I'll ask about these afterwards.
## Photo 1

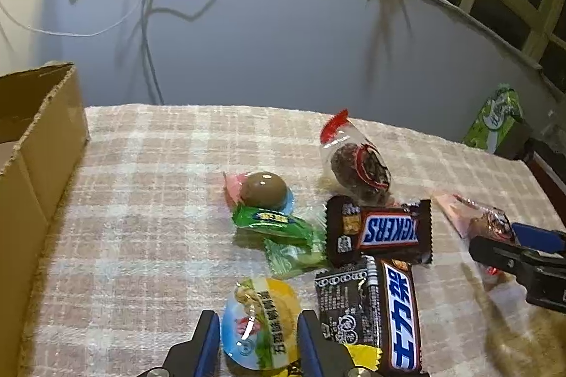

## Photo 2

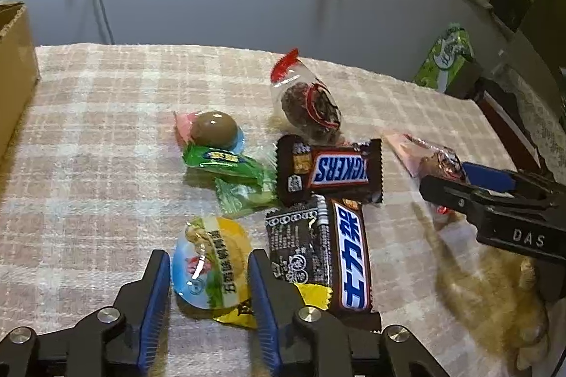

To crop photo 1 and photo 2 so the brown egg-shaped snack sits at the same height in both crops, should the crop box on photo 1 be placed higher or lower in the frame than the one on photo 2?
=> lower
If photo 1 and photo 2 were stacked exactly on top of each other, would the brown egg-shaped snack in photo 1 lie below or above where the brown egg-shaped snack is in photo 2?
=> below
